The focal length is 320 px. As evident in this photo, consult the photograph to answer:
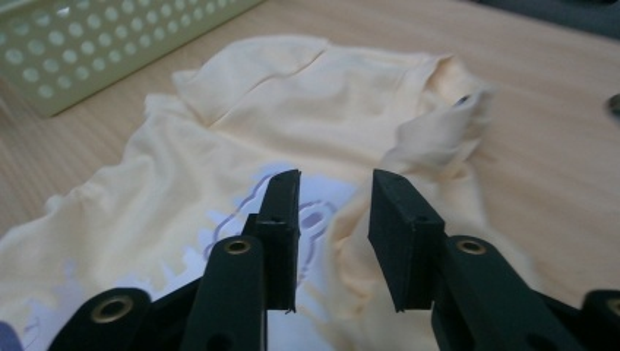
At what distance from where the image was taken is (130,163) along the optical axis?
22.7 cm

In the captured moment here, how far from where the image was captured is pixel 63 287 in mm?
175

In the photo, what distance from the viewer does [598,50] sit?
0.867 feet

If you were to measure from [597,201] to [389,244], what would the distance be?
0.568 ft

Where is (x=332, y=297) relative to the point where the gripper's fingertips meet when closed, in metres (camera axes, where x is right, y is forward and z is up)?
(0.002, 0.030, -0.048)

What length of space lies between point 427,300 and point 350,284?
6.8cm

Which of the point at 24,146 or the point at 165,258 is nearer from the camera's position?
the point at 165,258

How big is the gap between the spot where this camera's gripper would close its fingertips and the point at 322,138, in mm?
120

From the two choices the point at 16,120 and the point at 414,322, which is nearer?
the point at 414,322

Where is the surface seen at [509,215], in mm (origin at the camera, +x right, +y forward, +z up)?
(115, 181, -23)

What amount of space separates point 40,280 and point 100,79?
0.576 ft

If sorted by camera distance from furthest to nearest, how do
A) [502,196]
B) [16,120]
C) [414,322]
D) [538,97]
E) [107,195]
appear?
[16,120] → [538,97] → [107,195] → [502,196] → [414,322]

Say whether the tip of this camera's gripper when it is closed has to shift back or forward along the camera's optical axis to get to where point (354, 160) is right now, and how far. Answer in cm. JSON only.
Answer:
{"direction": "forward", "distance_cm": 10.1}

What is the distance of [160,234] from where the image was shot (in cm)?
19.1

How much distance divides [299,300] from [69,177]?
18.9 centimetres

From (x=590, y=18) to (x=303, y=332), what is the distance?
5.567 feet

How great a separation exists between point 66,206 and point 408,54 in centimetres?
28.4

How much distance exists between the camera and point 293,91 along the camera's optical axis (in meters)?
0.247

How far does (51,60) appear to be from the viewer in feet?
0.798

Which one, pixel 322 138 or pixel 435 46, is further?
pixel 435 46

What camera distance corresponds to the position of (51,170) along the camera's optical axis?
9.04 inches

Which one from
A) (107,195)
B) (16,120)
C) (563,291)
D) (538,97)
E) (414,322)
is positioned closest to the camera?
(414,322)

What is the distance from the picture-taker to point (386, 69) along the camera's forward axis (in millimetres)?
260

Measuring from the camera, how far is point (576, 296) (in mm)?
153

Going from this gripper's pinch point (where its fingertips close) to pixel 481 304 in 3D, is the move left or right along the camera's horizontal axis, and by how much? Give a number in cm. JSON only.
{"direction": "right", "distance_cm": 2.1}

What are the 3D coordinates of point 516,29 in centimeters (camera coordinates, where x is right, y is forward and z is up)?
(19.2, 29.2, 13.4)

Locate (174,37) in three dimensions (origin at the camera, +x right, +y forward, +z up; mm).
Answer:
(-130, 305, 133)
